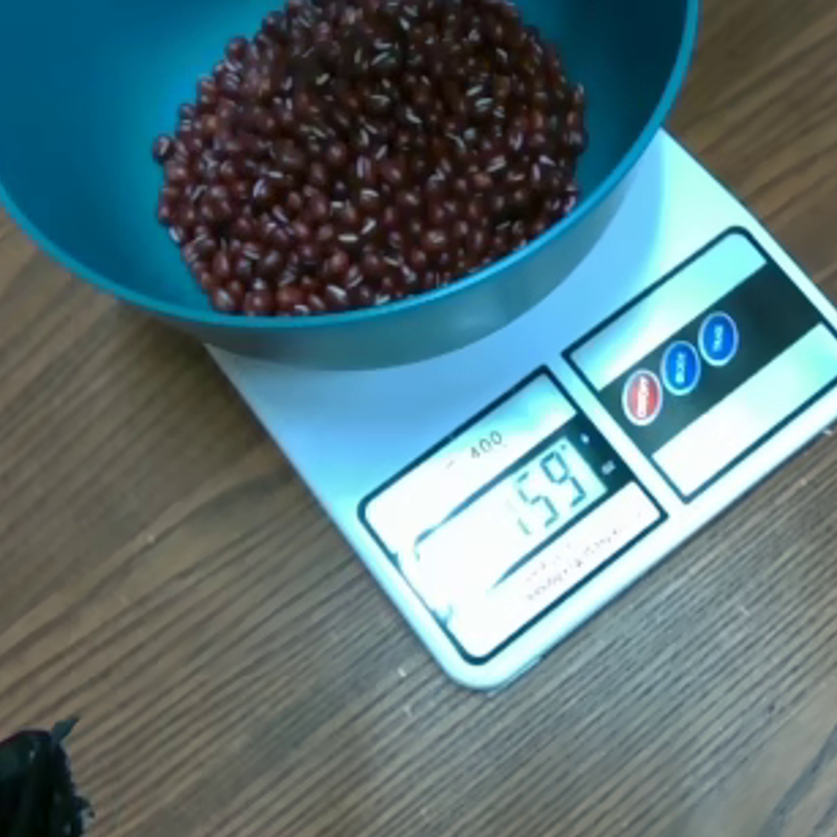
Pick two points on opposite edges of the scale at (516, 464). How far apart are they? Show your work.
Actual size ≈ 15.1 cm
Edge pixels: (342, 530), (755, 221)
Size in pixels = √((755 − 342)² + (530 − 221)²) = 516 px
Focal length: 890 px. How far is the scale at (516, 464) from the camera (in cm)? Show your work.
Depth = focal length × actual size ÷ size in pixels = 890 × 15.1 ÷ 516 = 26.0 cm
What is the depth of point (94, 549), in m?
0.266
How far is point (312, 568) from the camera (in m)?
0.260
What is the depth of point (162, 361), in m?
0.284
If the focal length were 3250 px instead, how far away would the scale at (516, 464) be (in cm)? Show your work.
Depth = focal length × actual size ÷ size in pixels = 3250 × 15.1 ÷ 516 = 95.1 cm
